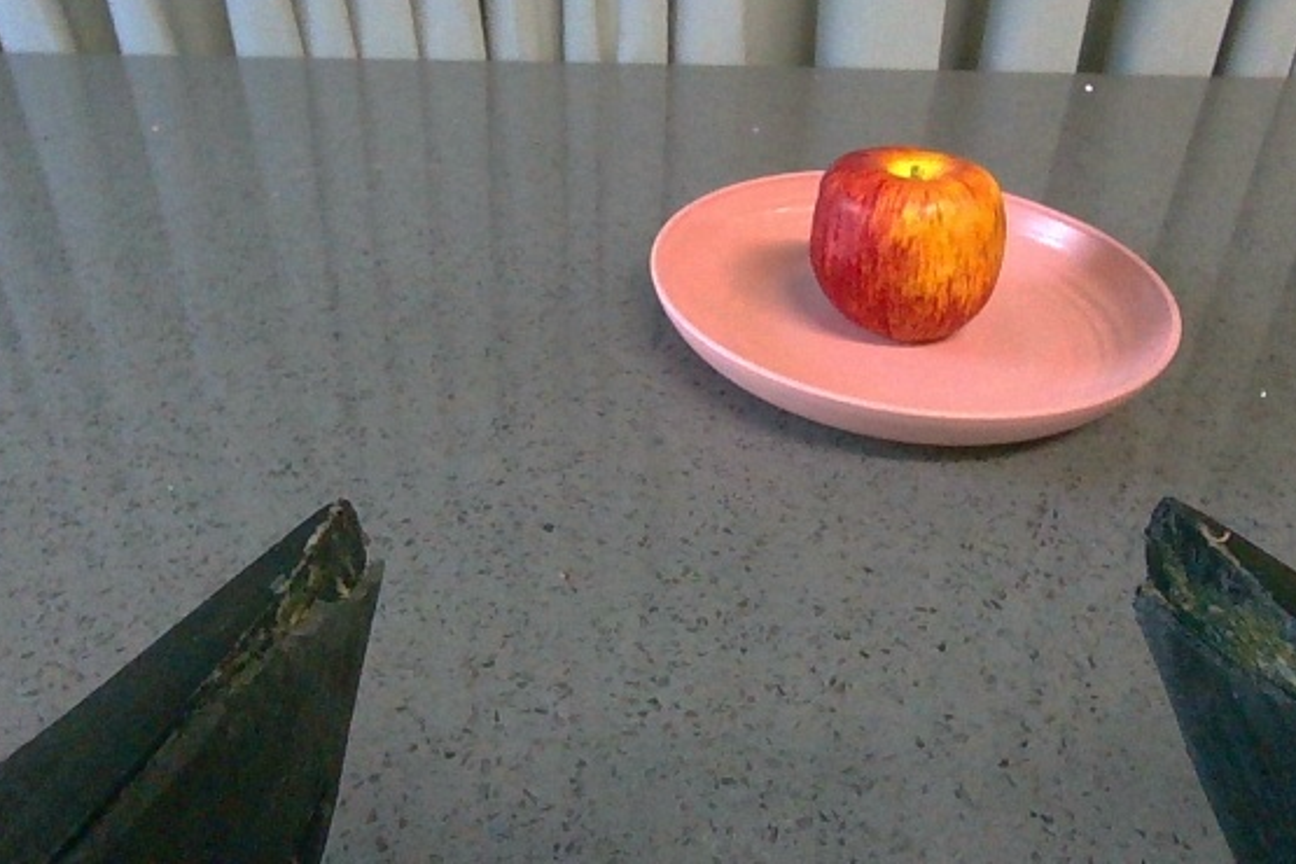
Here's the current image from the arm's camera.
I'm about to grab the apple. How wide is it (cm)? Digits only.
6.8
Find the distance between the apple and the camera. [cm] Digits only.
31.7
